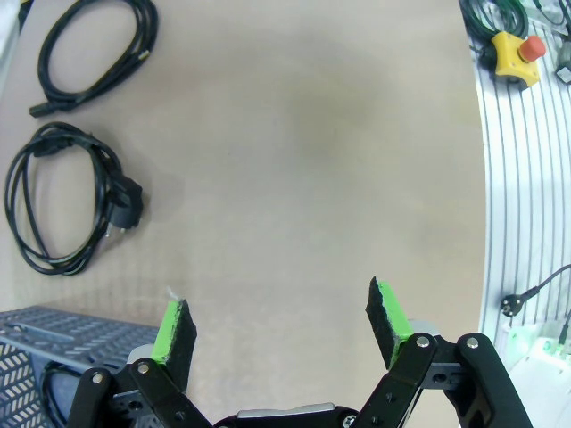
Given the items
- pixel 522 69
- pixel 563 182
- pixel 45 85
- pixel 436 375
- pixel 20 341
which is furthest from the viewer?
pixel 563 182

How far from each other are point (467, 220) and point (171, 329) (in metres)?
0.283

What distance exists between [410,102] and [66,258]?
0.375 m

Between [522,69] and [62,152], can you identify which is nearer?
[62,152]

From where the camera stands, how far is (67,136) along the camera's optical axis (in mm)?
268

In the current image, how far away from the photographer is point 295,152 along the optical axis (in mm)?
287

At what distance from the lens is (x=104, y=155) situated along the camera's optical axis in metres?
0.274

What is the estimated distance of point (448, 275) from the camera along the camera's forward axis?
0.282 m

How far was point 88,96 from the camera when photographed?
0.282 metres

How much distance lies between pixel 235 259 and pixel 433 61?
0.932 feet

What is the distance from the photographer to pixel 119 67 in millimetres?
280

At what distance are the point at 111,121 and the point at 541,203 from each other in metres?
0.624

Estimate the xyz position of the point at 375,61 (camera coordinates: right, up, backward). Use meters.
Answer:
(0.089, 0.157, -0.289)

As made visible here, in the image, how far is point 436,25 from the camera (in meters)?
0.290

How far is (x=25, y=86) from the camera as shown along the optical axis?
294mm

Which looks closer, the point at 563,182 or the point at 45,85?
the point at 45,85

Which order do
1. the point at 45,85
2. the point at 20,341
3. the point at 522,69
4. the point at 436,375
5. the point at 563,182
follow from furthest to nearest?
the point at 563,182 → the point at 522,69 → the point at 45,85 → the point at 20,341 → the point at 436,375

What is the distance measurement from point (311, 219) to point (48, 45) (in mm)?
389

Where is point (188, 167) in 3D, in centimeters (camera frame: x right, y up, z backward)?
(-8.9, 4.7, -28.8)

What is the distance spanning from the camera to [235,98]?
289 millimetres

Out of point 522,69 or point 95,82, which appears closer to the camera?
point 95,82

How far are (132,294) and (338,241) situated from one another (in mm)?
203

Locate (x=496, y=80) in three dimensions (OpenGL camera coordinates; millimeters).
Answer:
(357, 233, -431)
